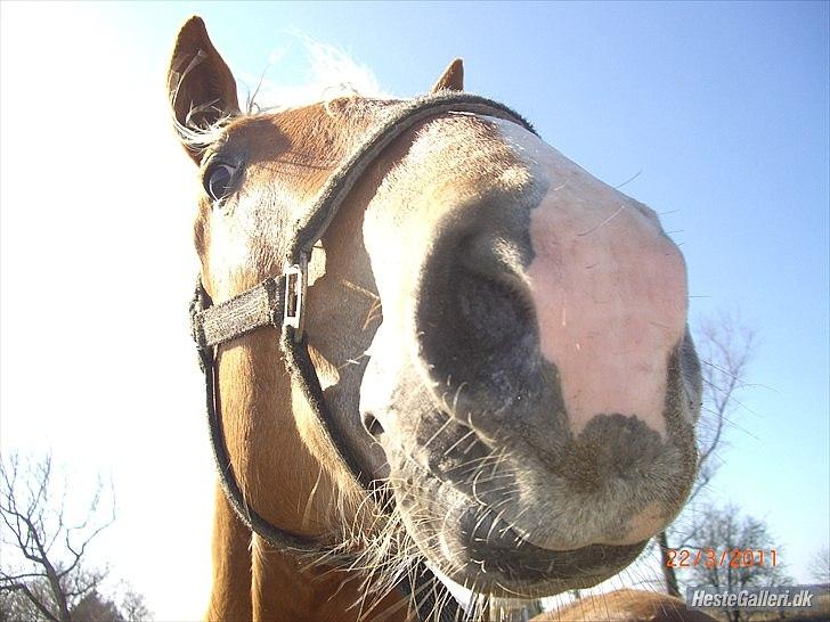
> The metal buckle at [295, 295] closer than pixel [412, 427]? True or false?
false
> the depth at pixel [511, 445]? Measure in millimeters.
~386 millimeters
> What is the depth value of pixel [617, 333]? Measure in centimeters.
~39 centimeters
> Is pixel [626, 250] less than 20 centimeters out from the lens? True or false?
false
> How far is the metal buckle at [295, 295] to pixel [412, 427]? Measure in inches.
~6 inches
